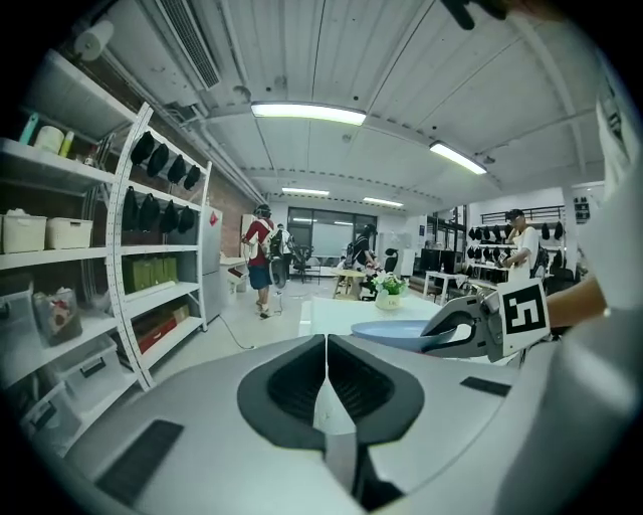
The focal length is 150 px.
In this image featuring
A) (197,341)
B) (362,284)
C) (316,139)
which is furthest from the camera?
(362,284)

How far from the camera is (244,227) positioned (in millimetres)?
3911

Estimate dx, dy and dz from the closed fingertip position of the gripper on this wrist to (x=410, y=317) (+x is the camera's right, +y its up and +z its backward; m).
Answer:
(0.391, -0.213, -0.515)

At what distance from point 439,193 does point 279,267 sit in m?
4.47

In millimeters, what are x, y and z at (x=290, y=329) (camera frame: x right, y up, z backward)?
(-446, -934, -1911)

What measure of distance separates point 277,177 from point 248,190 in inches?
37.09

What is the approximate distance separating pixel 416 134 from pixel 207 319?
3.81 meters

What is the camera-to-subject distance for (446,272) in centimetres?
263.9

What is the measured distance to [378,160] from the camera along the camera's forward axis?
2.59m

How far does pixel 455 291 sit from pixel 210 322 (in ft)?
10.96

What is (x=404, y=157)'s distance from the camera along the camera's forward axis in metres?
2.30

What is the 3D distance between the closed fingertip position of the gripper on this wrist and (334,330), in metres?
0.45

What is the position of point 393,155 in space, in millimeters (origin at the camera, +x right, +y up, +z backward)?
(1270, 1922, -2328)

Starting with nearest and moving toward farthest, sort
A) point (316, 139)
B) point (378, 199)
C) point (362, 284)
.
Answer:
1. point (316, 139)
2. point (362, 284)
3. point (378, 199)

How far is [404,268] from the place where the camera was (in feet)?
17.34

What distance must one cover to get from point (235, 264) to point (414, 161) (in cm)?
386.4

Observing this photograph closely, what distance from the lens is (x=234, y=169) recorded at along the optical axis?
241.6 cm

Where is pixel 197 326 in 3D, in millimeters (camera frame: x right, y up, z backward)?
(-1424, -749, -1335)

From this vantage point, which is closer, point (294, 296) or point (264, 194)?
point (294, 296)

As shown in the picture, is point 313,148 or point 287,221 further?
point 287,221

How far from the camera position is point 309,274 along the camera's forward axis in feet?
16.44

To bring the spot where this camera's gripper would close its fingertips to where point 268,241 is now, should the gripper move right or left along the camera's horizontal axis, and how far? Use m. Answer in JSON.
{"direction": "left", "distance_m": 0.753}

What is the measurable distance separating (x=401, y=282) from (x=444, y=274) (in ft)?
9.28

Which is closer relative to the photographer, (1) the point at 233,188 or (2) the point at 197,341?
(2) the point at 197,341

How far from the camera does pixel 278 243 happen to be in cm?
203.4

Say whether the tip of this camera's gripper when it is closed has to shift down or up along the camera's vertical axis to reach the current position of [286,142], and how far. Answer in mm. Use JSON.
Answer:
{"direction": "up", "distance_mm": 2121}

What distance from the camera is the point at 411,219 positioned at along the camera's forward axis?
502.3 cm
